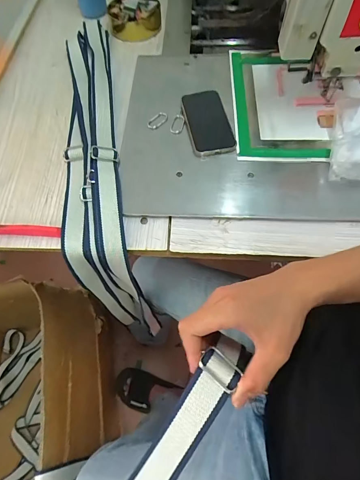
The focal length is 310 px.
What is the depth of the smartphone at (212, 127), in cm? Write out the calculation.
Edge pixels: (198, 92), (217, 154)
True span across the line of sight ≈ 11.2 cm
Span in the image = √((217 − 198)² + (154 − 92)²) = 65 px
Distance from the camera = focal length × true span / span in the image = 310 × 11.2 / 65 = 53.4 cm
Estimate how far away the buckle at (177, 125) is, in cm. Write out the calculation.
Edge pixels: (181, 114), (174, 134)
True span across the line of sight ≈ 3.8 cm
Span in the image = √((181 − 174)² + (134 − 114)²) = 21 px
Distance from the camera = focal length × true span / span in the image = 310 × 3.8 / 21 = 56.1 cm
